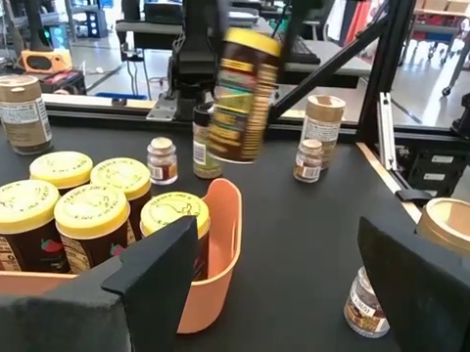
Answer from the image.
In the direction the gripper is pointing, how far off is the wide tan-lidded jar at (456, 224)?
Roughly 12.1 centimeters.
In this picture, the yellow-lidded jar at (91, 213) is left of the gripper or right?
Left.
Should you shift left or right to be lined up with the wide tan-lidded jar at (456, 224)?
Right.
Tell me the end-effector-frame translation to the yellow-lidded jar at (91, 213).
Left: 11.8 centimeters; down: 4.1 centimeters; forward: 10.0 centimeters.
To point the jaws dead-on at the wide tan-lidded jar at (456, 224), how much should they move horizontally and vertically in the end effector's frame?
Right: 15.1 centimeters; down: 6.0 centimeters.
